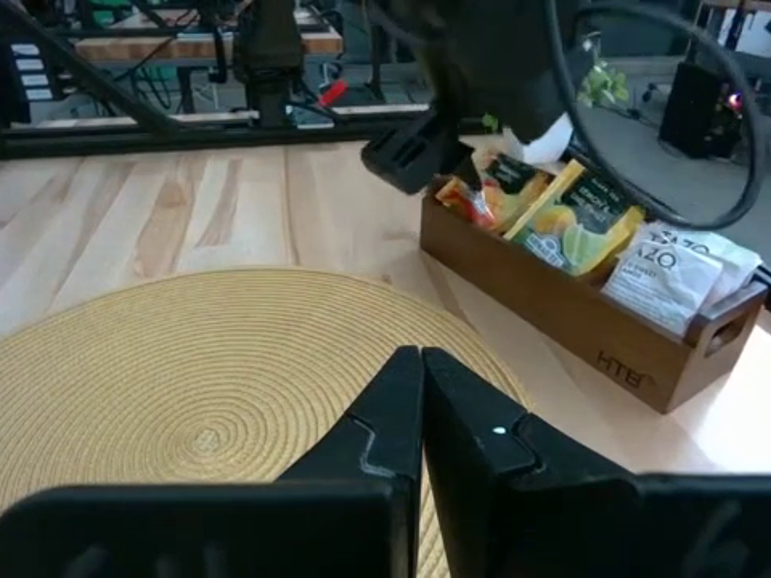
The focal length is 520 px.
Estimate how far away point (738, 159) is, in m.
3.278
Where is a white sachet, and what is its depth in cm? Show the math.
Pixel: (662, 280)
Edges: (620, 255), (702, 301)
Apparent size = √((702 − 620)² + (301 − 255)²) = 94 px
True size ≈ 4.9 cm
Depth = focal length × true size ÷ apparent size = 520 × 4.9 ÷ 94 = 27.1 cm
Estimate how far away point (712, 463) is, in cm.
27.3
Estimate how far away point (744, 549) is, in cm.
3.6
